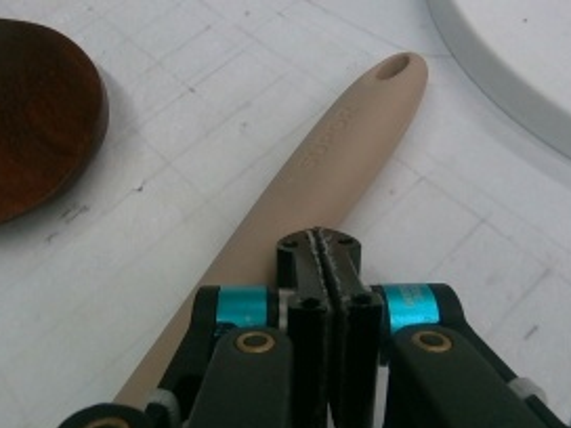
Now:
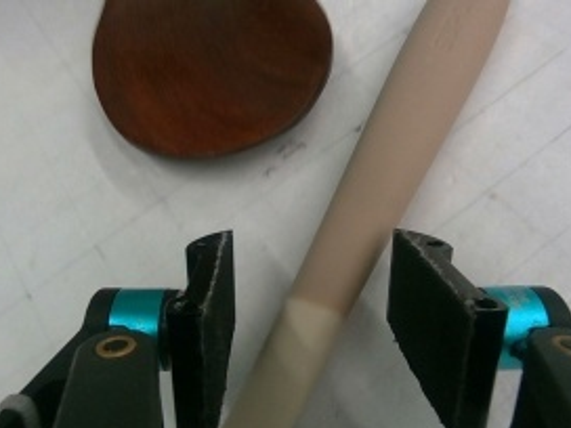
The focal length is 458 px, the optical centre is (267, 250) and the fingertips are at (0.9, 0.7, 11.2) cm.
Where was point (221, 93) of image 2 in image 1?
[5, 160]
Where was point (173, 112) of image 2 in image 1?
out of view
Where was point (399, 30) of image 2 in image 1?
[187, 88]
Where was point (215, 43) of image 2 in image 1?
[5, 108]
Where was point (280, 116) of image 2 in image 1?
[46, 185]
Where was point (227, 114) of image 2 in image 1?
[8, 182]
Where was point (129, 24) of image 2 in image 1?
out of view
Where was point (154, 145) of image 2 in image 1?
out of view
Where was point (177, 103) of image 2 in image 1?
out of view
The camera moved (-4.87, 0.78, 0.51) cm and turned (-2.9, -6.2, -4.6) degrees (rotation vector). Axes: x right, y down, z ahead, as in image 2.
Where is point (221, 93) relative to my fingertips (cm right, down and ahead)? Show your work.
In image 1: (5, 160)
Lens distortion: small
Without the rotation = (5, 160) rotated by (2.9, 6.2, 4.6) degrees = (73, 123)
Shift in x = 73 − 221 = -148 px
Pixels from centre = 73 − 267 = -194 px
Depth = (focal length × move right − pixels from centre × move ahead) / shift = (458 × (-4.87) − (-194) × 0.51) / (-148) = (-2230.46 − (-98.94)) / (-148) = -2131.52 / (-148) = 14.4 cm
Right of the camera = (x − centre x) × depth / focal length = (221 − 267) × 14.4 / 458 = -1.4 cm
Down from the camera = (y − centre y) × depth / focal length = (93 − 250) × 14.4 / 458 = -4.9 cm
From the fingertips = (right, down, depth) − fingertips = (-1.4, -4.9, 14.4) − (0.9, 0.7, 11.2) = (-2.3, -5.6, 3.2) cm
Would the fingertips close on that exact spot? no
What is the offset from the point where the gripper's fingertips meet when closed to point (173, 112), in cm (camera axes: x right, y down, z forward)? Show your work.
In image 1: out of view, so can't triangulate
Estimated depth ≈ 13.8 cm
Right of the camera = (x − centre x) × depth / focal length = (173 − 267) × 13.8 / 458 = -2.8 cm
Down from the camera = (y − centre y) × depth / focal length = (112 − 250) × 13.8 / 458 = -4.2 cm
From the fingertips = (right, down, depth) − fingertips = (-2.8, -4.2, 13.8) − (0.9, 0.7, 11.2) = (-3.7, -4.9, 2.6) cm
Would the fingertips close on that exact spot? no
